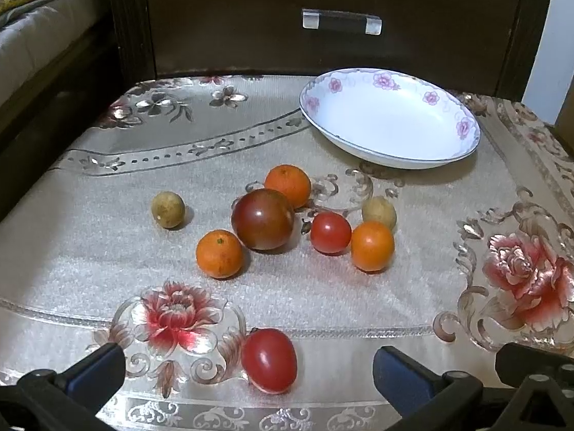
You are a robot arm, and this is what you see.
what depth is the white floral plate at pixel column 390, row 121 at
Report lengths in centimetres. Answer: Roughly 35.9 centimetres
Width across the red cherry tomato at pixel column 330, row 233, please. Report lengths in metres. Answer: Roughly 0.028 metres
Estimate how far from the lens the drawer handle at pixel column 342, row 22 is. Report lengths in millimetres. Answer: Roughly 354 millimetres
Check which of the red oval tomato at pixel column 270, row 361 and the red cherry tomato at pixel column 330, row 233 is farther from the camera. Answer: The red cherry tomato
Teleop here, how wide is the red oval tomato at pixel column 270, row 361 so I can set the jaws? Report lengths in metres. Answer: Roughly 0.029 metres
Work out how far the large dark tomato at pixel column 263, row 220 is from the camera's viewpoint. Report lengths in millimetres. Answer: Roughly 243 millimetres
